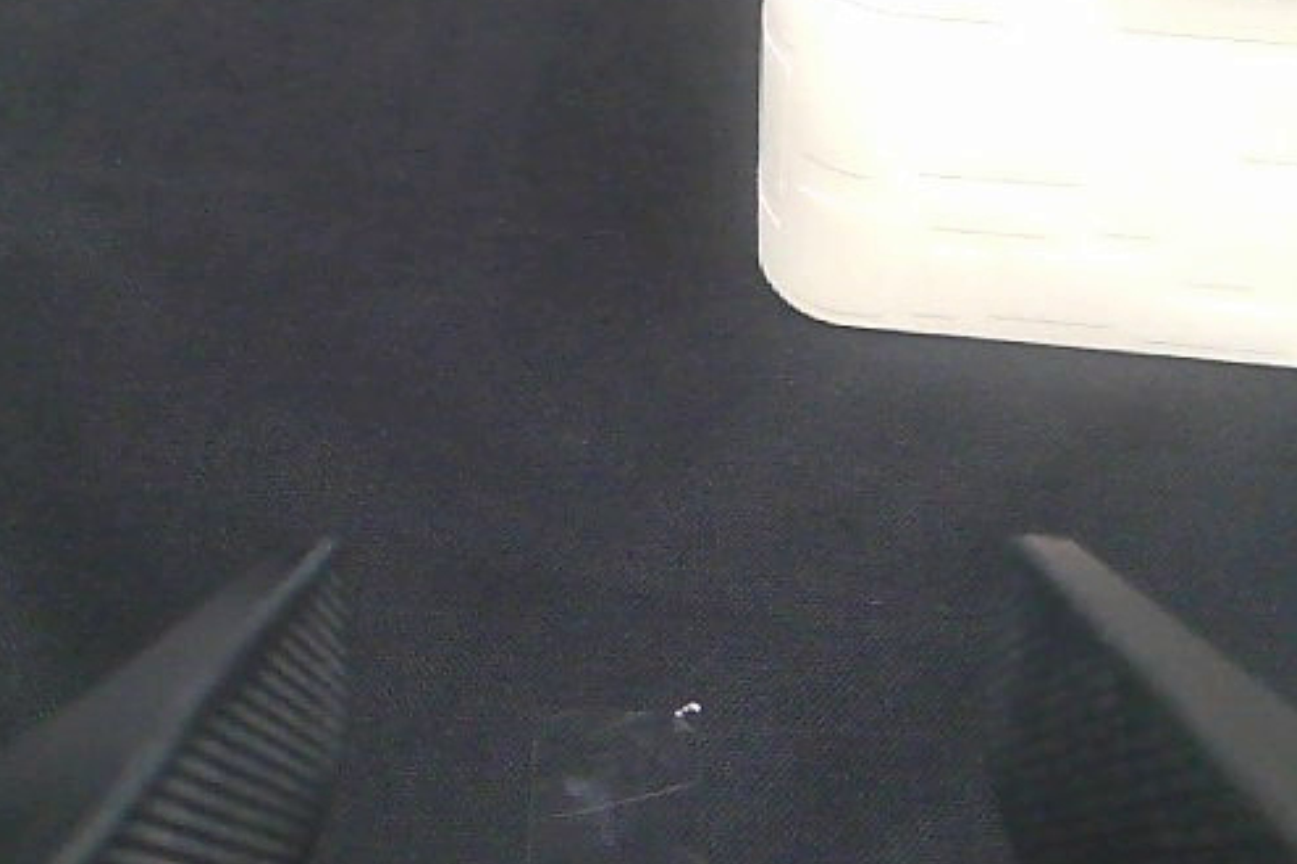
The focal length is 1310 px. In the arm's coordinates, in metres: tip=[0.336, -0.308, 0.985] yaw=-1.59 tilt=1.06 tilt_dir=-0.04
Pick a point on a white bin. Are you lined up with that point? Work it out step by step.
White bin: at (1111, 103)
Where the gripper would land if it went straight down: below the image
Offset right in the image: about 0.124 m
Offset up in the image: about 0.203 m
Image right, in the arm's axes = (cos(yaw), sin(yaw)) = (cos(-1.59), sin(-1.59)) = (-0.019, -1.000)
Image up, in the arm's axes = (-sin(yaw), cos(yaw)) = (1.000, -0.019)
Move = offset right * image right + offset up * image up = 0.124 * (-0.019, -1.000) + 0.203 * (1.000, -0.019) = (0.201, -0.128) m
New position = tip + move = (0.336, -0.308) + (0.201, -0.128) = (0.537, -0.436) m
Distance to move = sqrt(0.201^2 + (-0.128)^2) = 0.238 m
Lined up (within 0.02 m)? 0.238 >= 0.02, so no
